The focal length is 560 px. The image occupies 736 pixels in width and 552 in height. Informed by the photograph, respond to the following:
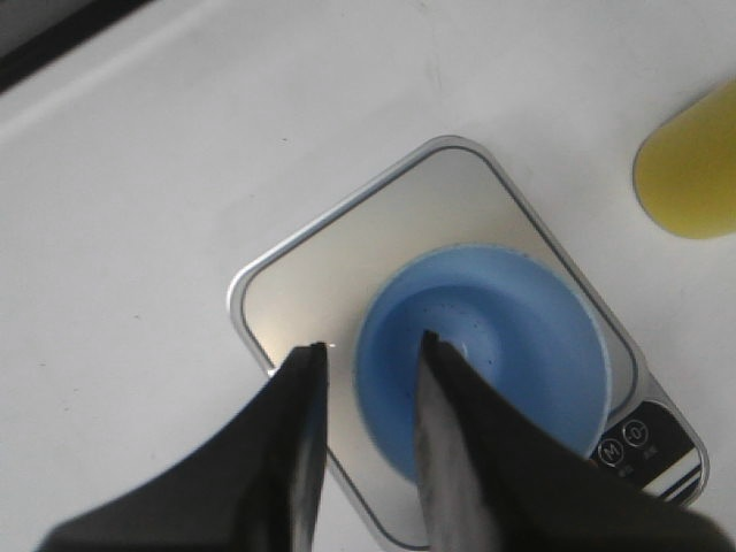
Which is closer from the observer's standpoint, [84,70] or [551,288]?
[551,288]

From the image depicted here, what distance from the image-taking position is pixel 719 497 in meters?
0.27

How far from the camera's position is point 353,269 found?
0.814ft

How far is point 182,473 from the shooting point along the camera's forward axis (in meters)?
0.07

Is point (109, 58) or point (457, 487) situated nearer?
point (457, 487)

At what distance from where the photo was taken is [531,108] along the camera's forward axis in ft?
0.98

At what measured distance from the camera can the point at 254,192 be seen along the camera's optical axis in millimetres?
290

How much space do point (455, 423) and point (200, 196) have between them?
231 mm

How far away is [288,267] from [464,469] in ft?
0.57

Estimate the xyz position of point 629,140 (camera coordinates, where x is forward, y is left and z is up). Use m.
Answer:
(0.299, -0.137, 0.058)

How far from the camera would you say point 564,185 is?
0.29m

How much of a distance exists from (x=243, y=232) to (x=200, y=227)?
0.02 metres

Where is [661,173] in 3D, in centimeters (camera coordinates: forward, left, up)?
(26.9, -13.8, 3.7)

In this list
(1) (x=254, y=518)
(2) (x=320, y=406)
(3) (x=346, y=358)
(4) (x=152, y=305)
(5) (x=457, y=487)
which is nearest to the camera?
(1) (x=254, y=518)

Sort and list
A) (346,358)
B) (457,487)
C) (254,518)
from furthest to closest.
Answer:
(346,358) > (457,487) > (254,518)

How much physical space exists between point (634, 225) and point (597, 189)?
26 mm

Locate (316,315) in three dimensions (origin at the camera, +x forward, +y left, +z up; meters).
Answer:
(0.247, 0.023, -0.029)

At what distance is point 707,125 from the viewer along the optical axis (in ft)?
0.77

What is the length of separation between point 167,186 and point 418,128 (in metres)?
0.13

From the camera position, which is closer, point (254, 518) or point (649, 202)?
point (254, 518)

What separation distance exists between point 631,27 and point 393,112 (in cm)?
13.9

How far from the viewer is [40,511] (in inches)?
10.53

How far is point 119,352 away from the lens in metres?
0.28
